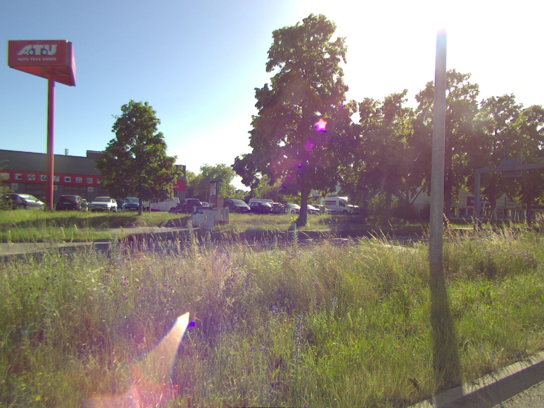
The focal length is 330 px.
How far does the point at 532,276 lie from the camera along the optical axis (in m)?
5.60

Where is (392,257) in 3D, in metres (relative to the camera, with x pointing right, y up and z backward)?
(1.94, -0.83, -5.38)

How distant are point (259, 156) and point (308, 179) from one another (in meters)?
4.17

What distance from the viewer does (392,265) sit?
518 cm

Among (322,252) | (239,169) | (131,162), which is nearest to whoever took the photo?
(322,252)

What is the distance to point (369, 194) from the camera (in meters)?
47.1

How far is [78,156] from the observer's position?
159 ft

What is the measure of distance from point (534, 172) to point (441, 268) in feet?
151

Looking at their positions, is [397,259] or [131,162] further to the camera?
[131,162]

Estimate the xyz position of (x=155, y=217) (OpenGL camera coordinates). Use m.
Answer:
(-9.15, -1.01, -26.21)

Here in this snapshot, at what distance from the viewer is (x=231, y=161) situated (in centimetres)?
2758

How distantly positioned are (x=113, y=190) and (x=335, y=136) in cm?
1780

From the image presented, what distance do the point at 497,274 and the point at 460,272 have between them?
1038 mm

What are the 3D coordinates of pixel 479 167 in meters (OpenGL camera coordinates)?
(20.31, 3.42, -33.11)

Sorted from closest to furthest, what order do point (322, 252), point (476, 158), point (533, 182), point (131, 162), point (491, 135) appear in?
1. point (322, 252)
2. point (131, 162)
3. point (476, 158)
4. point (491, 135)
5. point (533, 182)

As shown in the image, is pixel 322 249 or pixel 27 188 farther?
pixel 27 188

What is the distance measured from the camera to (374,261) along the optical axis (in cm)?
486

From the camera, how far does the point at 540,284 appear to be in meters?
5.43

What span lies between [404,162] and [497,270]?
2348 centimetres

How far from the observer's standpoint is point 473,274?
600 cm

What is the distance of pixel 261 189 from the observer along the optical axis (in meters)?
68.2

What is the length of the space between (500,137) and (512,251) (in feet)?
141

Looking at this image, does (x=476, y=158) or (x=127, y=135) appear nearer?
(x=127, y=135)
